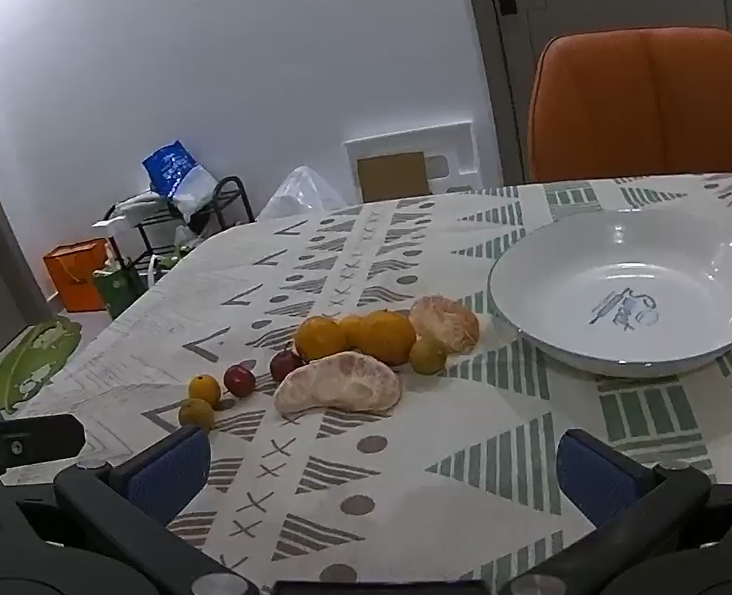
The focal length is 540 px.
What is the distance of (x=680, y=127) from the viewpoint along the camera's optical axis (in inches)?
29.10

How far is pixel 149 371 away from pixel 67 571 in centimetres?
43.4

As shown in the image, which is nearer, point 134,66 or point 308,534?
point 308,534

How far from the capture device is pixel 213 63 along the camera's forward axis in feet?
6.14

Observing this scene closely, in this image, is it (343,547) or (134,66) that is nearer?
(343,547)

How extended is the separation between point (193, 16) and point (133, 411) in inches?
72.99

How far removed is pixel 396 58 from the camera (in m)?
1.71

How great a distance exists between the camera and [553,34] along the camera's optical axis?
1519 mm

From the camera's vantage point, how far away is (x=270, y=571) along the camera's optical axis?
25.3 centimetres

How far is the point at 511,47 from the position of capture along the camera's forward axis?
158.3 centimetres

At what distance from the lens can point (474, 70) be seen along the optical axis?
1659mm

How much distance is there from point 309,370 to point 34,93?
2.56 m

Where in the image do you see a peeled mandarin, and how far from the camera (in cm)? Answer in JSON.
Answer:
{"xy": [443, 321], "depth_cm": 39.4}

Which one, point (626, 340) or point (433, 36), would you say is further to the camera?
point (433, 36)

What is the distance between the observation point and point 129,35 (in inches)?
73.92

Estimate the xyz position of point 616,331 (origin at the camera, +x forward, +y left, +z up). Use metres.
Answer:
(0.347, -0.173, -0.023)

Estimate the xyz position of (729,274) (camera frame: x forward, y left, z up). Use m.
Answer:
(0.332, -0.265, 0.017)

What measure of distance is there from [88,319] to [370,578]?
2637 millimetres
